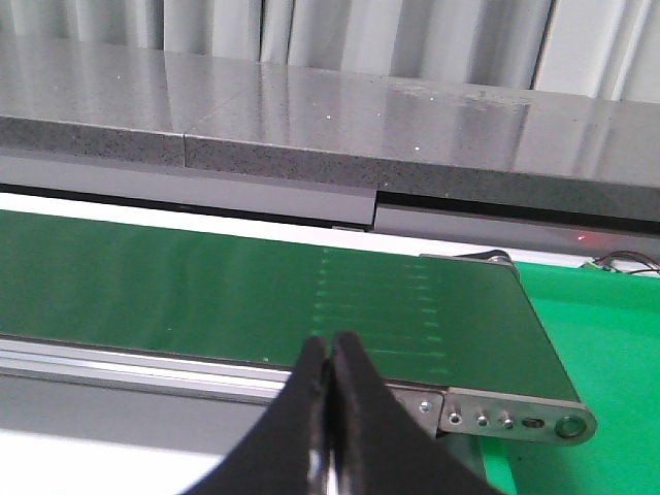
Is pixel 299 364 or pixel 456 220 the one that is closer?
pixel 299 364

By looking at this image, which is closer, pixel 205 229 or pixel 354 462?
pixel 354 462

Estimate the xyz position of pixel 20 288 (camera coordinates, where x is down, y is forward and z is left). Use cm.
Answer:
(3.4, 32.7, 19.6)

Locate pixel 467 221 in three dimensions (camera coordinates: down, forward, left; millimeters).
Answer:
(-17, 604, -167)

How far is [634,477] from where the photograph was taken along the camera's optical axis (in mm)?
320

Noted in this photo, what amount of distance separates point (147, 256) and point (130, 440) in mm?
127

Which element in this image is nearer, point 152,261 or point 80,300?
point 80,300

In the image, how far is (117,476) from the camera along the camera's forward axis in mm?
295

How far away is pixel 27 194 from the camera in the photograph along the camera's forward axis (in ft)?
2.05

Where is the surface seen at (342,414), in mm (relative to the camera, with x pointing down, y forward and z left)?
(30, 86, -3)

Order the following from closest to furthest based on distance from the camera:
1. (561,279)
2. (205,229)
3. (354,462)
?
1. (354,462)
2. (561,279)
3. (205,229)

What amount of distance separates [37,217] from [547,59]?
104.5 centimetres

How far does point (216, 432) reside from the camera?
32.9 cm

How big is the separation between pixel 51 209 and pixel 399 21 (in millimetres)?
781

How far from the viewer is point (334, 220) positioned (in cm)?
61.5

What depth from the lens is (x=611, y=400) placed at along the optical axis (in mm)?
383

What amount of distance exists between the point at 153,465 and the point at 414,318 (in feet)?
0.60

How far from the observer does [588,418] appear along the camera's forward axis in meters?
0.28

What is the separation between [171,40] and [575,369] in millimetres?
1037

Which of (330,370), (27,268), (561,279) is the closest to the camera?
(330,370)

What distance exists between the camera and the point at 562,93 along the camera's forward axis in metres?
1.10

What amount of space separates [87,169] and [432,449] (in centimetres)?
61.9

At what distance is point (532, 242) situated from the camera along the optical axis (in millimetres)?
609
